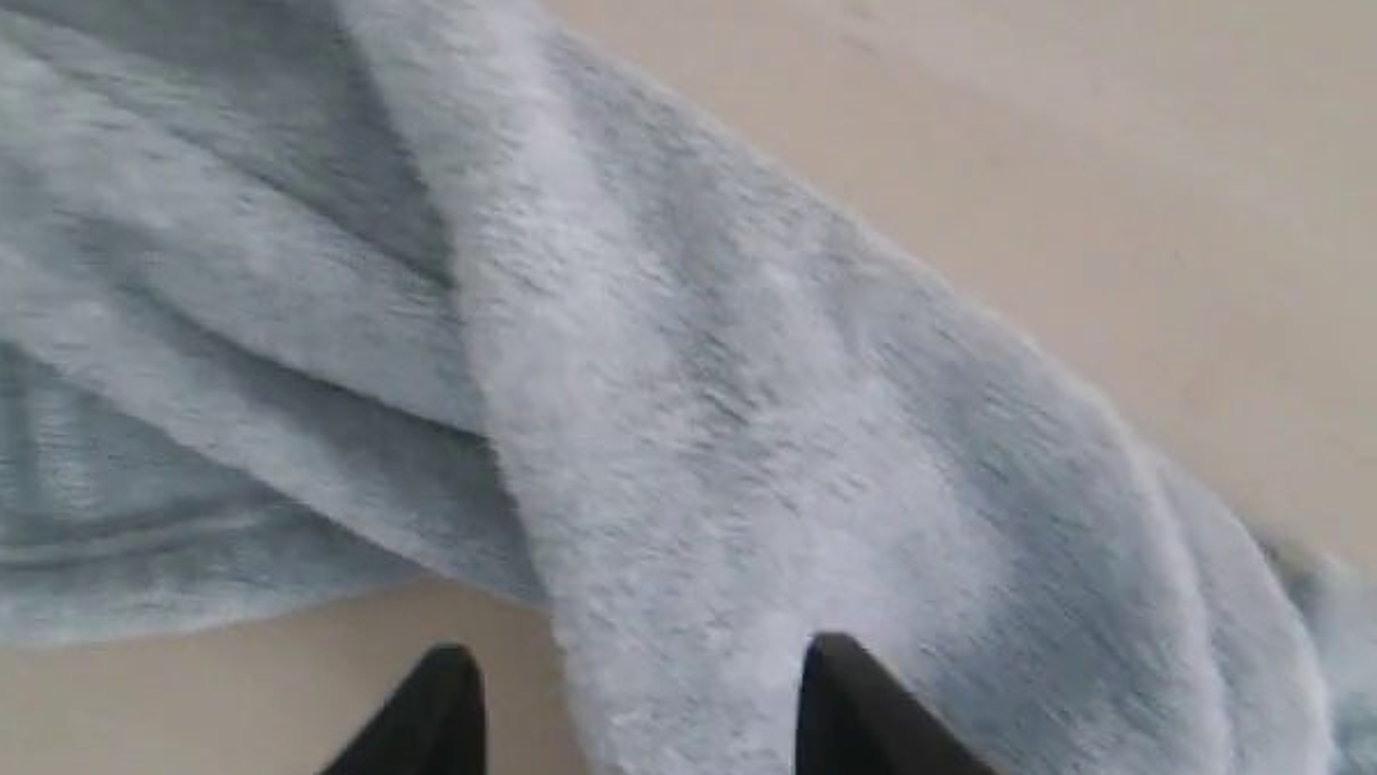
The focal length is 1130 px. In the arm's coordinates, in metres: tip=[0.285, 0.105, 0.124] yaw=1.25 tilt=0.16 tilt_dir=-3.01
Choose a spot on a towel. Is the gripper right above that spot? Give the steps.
Towel: pixel (780, 474)
Where the gripper would land: (660, 510)
Gap right in the picture ≈ 0.020 m
Gap up in the picture ≈ 0.006 m
Picture right, in the arm's axes = (cos(yaw), sin(yaw)) = (cos(1.25), sin(1.25)) = (0.315, 0.949)
Picture up, in the arm's axes = (-sin(yaw), cos(yaw)) = (-0.949, 0.315)
Move = gap right * picture right + gap up * picture up = 0.020 * (0.315, 0.949) + 0.006 * (-0.949, 0.315) = (0.001, 0.021) m
Goal = tip + move = (0.285, 0.105) + (0.001, 0.021) = (0.286, 0.126) m
Length of the move = sqrt(0.001^2 + 0.021^2) = 0.021 m
Lined up (within 0.02 m)? 0.021 >= 0.02, so no
